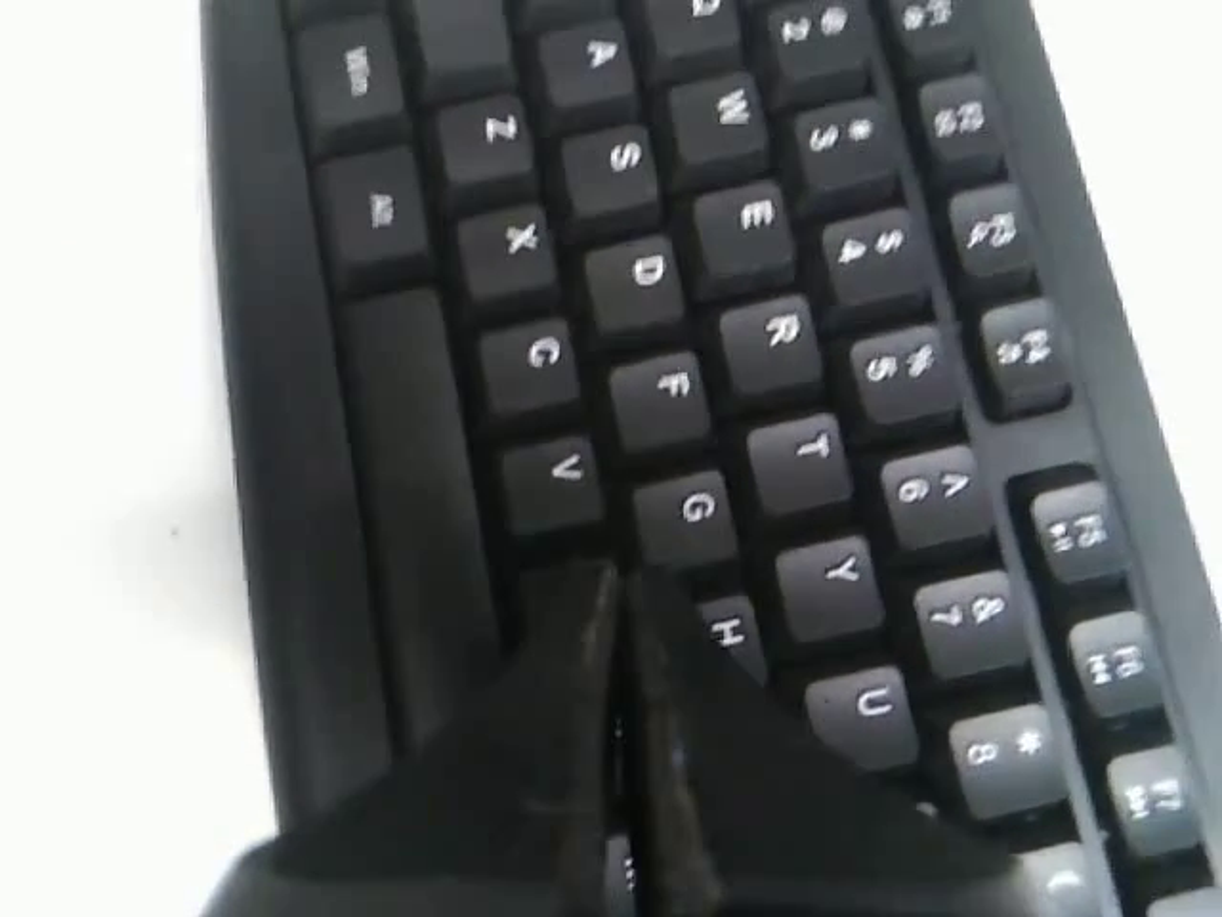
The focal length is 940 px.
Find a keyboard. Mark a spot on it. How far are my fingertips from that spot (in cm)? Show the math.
Where the fingertips would meet: at (621, 685), depth ≈ 12.0 cm
Keyboard: at (762, 344), depth ≈ 14.9 cm
Forward = object depth - fingertip depth = 14.9 - 12.0 = 2.9 cm
Right of the fingertips ≈ 2.3 cm
Down from the fingertips ≈ -4.6 cm
Straight-line distance = sqrt(forward^2 + right^2 + down^2) = sqrt(2.9^2 + 2.3^2 + (-4.6)^2) = 5.9 cm
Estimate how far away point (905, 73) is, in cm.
15.8
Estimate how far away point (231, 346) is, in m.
0.157
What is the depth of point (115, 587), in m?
0.161
